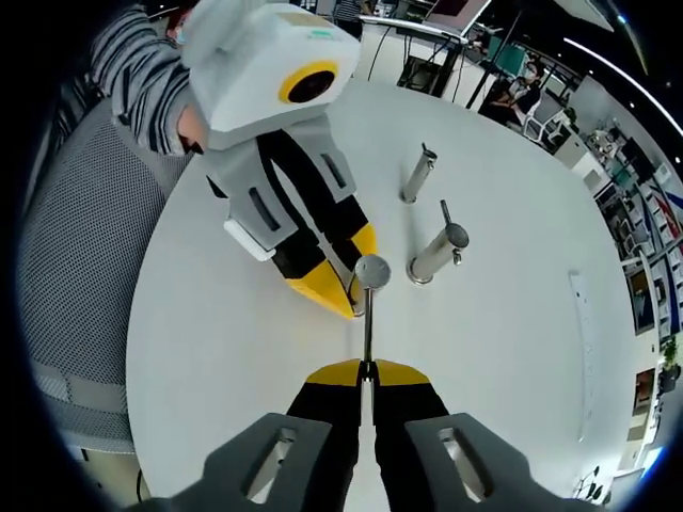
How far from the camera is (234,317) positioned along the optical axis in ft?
0.496

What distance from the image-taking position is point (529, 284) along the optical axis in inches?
8.50

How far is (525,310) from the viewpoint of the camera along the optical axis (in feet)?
0.652

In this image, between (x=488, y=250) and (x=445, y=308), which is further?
(x=488, y=250)

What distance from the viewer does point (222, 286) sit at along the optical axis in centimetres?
15.9

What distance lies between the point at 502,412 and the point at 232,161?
287 millimetres

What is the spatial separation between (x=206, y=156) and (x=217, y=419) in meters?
0.175

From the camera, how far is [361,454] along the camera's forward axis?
0.122 metres

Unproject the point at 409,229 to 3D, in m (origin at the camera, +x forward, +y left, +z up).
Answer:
(0.213, -0.052, 0.030)

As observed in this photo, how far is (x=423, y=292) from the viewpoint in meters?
0.187

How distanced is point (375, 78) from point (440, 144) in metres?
1.836

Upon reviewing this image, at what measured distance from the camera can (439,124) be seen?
33.4 centimetres

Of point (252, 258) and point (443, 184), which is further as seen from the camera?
point (443, 184)

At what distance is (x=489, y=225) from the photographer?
0.240 metres

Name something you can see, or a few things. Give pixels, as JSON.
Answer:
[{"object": "cotter pin", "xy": [366, 321]}]

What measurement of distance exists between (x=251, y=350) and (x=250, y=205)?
0.105 meters

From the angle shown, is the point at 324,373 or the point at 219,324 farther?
the point at 219,324

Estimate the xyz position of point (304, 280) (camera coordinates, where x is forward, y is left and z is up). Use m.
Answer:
(0.119, 0.027, -0.010)
